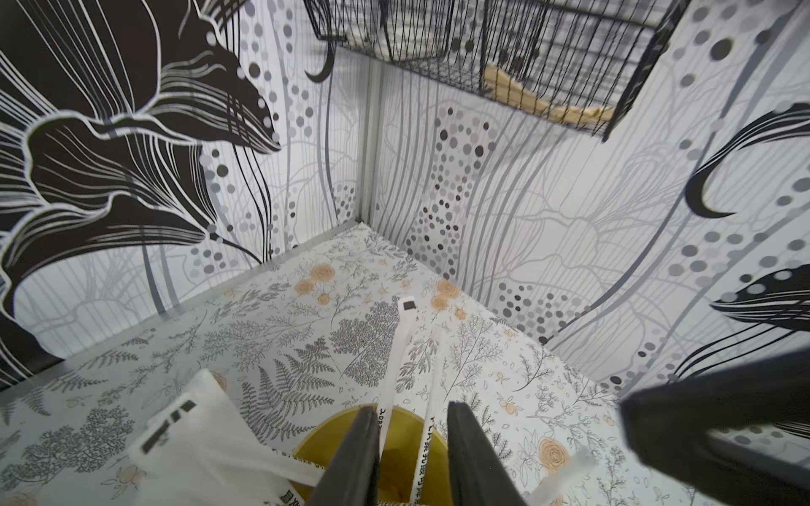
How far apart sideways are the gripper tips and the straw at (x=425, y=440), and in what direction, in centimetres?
right by 0.9 centimetres
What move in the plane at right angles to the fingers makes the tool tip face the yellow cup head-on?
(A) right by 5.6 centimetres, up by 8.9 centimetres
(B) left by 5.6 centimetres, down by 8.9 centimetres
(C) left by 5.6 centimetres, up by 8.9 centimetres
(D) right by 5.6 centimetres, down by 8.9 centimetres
B
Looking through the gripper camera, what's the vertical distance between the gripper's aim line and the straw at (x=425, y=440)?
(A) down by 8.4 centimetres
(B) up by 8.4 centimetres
A
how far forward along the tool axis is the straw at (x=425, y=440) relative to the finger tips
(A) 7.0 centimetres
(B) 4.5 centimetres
B
